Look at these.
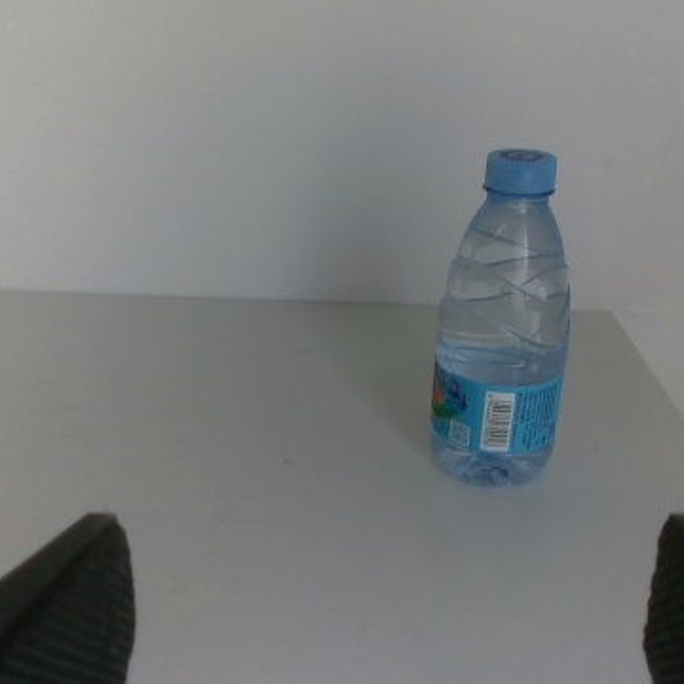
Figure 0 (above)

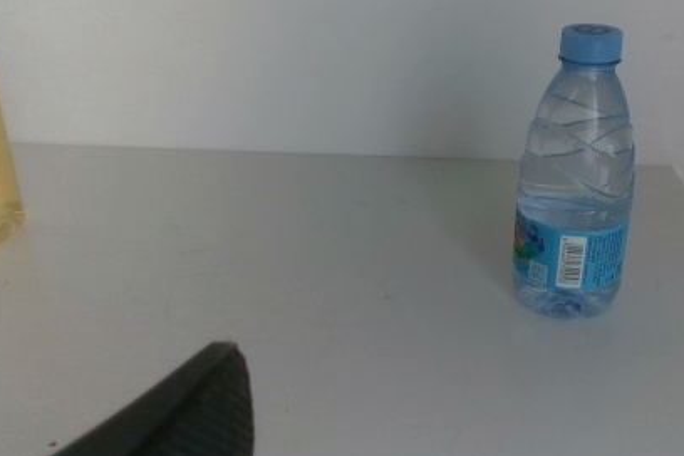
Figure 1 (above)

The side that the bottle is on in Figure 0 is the right.
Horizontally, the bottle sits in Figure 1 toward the right.
